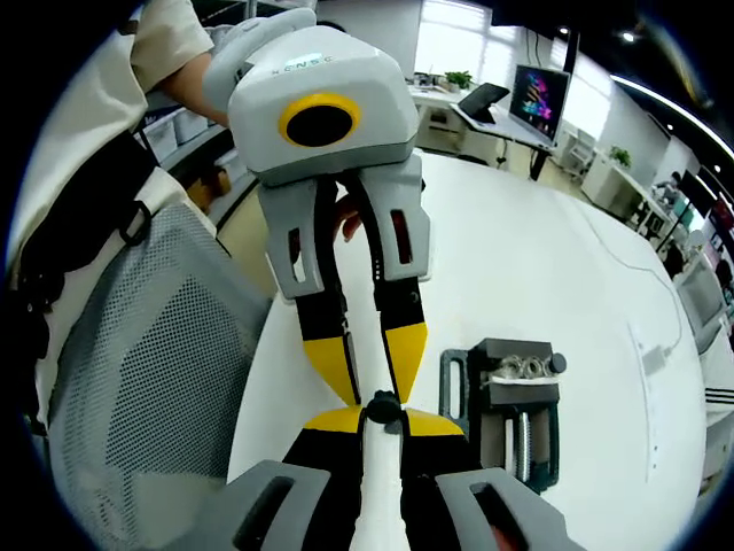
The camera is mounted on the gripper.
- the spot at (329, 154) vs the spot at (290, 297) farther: The spot at (290, 297)
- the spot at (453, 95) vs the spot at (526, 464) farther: The spot at (453, 95)
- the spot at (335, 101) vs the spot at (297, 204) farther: The spot at (297, 204)
